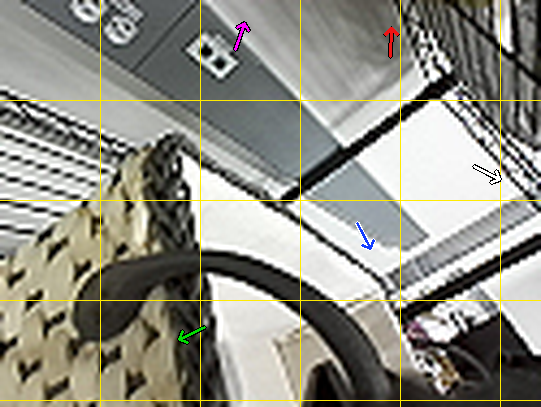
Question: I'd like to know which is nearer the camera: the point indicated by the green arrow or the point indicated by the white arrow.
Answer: point indicated by the green arrow

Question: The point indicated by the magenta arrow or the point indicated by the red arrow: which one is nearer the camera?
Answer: point indicated by the magenta arrow

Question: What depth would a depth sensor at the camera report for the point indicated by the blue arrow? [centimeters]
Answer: 145

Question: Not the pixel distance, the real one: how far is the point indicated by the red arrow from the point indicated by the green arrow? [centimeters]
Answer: 66

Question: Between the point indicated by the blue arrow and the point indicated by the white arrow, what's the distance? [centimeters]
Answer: 51

